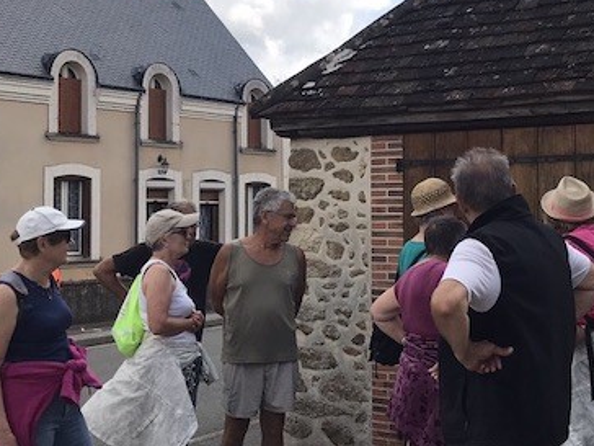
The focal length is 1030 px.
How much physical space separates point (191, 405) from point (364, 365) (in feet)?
5.89

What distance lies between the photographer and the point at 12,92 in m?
21.2

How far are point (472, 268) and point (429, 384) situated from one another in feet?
4.20

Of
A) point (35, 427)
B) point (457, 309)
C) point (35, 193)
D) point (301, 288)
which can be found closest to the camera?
point (457, 309)

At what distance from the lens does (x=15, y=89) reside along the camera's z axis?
2130cm

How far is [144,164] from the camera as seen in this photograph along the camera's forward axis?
24.3m

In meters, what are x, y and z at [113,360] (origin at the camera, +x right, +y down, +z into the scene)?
(-2.59, 1.93, 14.78)

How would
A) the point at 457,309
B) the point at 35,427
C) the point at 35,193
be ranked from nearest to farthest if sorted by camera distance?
1. the point at 457,309
2. the point at 35,427
3. the point at 35,193

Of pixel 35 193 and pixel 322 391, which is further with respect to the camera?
pixel 35 193

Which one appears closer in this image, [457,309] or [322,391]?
[457,309]

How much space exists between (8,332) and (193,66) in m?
23.2

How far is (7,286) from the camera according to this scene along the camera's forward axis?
425 centimetres

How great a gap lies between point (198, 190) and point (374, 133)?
1952 centimetres

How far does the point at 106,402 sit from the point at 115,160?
18.8 metres

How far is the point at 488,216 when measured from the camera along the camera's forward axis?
3.59 m

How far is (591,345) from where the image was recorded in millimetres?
4798

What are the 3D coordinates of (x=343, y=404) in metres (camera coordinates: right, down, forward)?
(0.31, 1.19, 6.81)

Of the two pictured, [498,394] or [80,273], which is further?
[80,273]

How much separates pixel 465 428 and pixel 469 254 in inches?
23.8

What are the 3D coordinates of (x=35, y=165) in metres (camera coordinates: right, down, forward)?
(-5.49, -1.21, 21.85)

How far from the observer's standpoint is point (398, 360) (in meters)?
5.25

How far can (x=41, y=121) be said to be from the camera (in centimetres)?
2195

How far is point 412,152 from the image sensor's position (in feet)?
21.5
